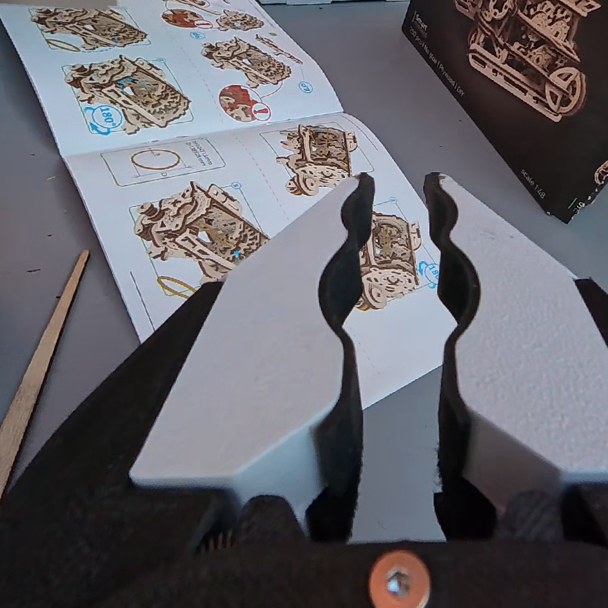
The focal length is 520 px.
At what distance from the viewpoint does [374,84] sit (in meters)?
0.313

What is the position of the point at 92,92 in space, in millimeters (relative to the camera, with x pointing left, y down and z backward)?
(92, -97, -245)

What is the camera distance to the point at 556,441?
0.066 metres

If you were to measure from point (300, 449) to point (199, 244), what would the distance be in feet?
0.512

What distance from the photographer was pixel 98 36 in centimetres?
27.0

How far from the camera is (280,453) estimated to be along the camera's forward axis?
2.84 inches

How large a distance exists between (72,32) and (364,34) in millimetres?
181

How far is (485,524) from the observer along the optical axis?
183mm

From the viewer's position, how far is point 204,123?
25.7cm

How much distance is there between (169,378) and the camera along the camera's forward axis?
3.33 inches

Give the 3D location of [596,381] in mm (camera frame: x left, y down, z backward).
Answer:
(-43, 11, -71)

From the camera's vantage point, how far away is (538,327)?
0.263ft

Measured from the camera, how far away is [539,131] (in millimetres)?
263

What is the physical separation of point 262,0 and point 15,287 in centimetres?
24.5

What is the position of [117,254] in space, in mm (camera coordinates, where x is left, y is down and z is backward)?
(66, -21, -209)
